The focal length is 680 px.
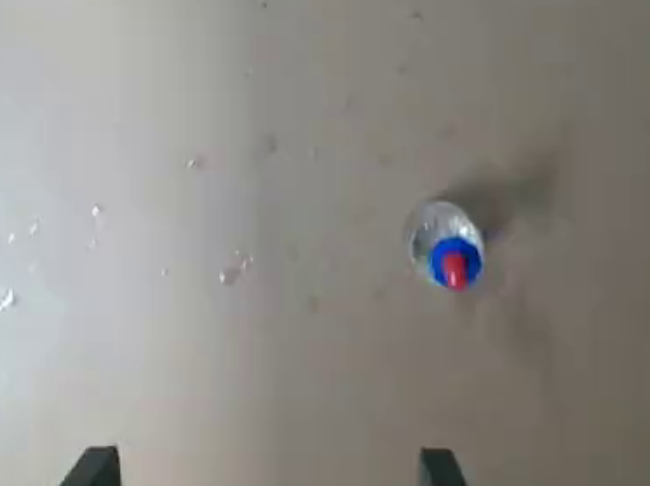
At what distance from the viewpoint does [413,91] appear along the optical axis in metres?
0.536

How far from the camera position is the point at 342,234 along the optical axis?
565 mm

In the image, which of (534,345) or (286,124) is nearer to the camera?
(286,124)

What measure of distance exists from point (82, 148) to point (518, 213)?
1.191 feet

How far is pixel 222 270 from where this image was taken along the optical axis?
0.574 metres

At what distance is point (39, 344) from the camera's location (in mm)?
593

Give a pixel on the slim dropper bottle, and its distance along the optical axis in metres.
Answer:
[448, 249], 0.458 metres

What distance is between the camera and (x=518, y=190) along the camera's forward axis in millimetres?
554

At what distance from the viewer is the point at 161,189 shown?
0.558 metres

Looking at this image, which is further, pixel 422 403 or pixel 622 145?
pixel 422 403

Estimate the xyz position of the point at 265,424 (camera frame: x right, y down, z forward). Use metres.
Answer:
(-0.053, 0.163, 0.608)

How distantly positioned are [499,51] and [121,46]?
29.9 centimetres

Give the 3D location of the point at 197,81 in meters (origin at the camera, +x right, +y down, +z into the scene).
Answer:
(-0.102, -0.130, 0.537)

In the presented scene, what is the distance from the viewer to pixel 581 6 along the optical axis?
0.519m

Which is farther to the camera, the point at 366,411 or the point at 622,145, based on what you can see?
the point at 366,411

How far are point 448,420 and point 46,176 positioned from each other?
1.333ft

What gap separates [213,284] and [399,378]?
0.598 ft

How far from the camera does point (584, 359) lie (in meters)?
0.588
